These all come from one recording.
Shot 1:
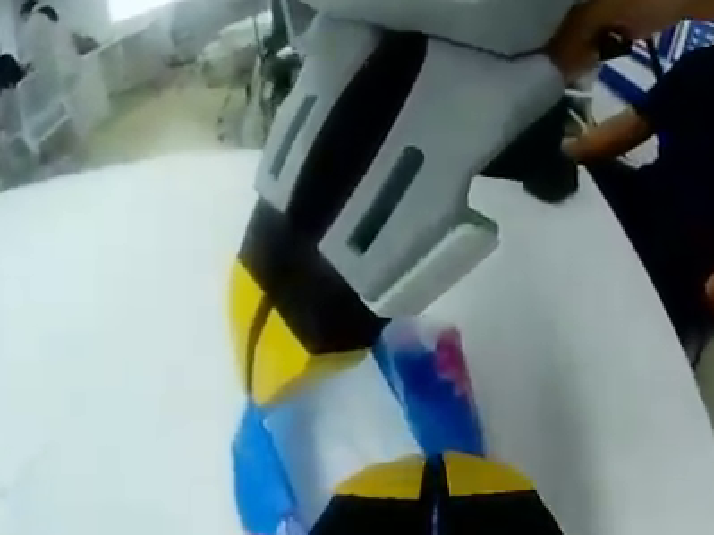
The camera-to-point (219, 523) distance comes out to 0.179 metres.
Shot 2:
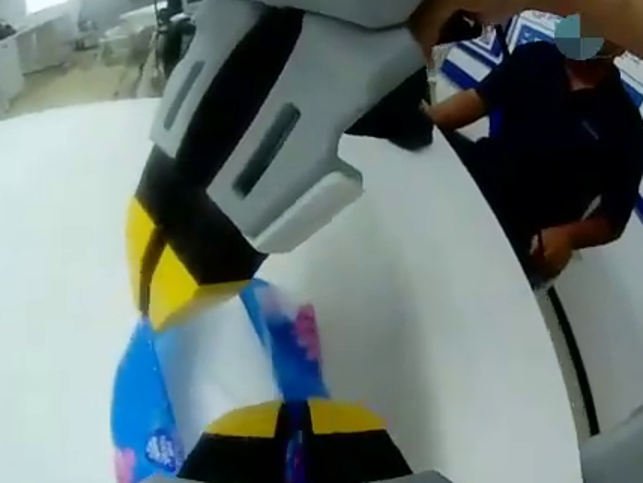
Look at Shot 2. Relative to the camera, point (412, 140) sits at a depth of 0.392 metres.
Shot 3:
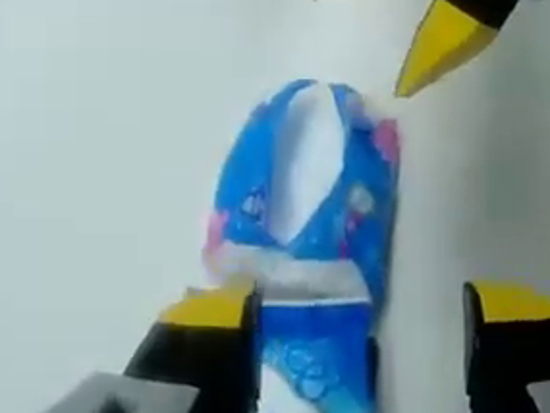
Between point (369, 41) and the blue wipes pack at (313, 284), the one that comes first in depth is the blue wipes pack at (313, 284).
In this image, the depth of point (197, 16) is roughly 0.379 metres.
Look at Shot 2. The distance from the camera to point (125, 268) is 0.199 metres.
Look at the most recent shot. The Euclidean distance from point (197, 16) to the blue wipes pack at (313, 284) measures 0.302 metres.
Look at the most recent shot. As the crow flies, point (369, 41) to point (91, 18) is 0.318 metres.
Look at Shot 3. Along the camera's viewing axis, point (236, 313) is 0.102 metres out.
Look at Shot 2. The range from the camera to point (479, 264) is 0.273 metres.
